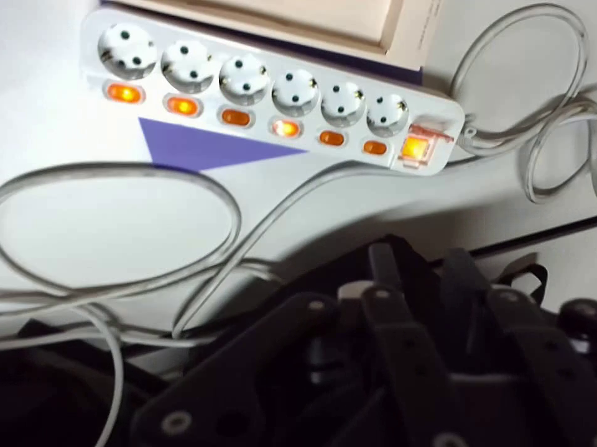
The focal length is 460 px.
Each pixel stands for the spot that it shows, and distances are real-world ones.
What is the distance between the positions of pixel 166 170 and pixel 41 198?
111mm

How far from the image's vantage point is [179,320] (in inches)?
19.69

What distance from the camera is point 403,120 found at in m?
0.405

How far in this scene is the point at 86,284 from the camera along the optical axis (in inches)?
18.83

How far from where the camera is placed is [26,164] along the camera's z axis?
410mm

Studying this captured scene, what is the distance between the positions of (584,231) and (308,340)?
1.881ft

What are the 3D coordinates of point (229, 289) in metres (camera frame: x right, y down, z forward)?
(-0.074, 0.073, 0.507)

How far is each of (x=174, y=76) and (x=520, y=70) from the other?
0.322m

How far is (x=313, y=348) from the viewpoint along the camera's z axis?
0.112 meters

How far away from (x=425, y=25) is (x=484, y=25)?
7.6 cm

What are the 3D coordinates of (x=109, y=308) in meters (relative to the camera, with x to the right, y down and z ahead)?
(-0.197, 0.090, 0.498)

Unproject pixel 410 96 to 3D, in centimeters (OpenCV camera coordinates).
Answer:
(9.7, -10.9, 38.6)

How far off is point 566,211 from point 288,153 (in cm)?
35.3

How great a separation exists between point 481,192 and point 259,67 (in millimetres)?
283

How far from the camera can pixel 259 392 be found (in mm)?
93

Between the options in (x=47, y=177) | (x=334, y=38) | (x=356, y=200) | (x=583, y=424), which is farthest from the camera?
(x=356, y=200)

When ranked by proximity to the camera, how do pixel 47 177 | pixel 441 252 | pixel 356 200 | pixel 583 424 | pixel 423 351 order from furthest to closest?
pixel 441 252, pixel 356 200, pixel 47 177, pixel 423 351, pixel 583 424

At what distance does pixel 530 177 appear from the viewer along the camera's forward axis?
1.508 ft

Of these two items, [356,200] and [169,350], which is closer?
[356,200]

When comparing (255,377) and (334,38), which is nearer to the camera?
(255,377)

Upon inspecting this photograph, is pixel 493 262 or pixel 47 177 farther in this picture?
pixel 493 262

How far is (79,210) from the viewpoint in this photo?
43.8cm

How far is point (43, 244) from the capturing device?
1.475ft
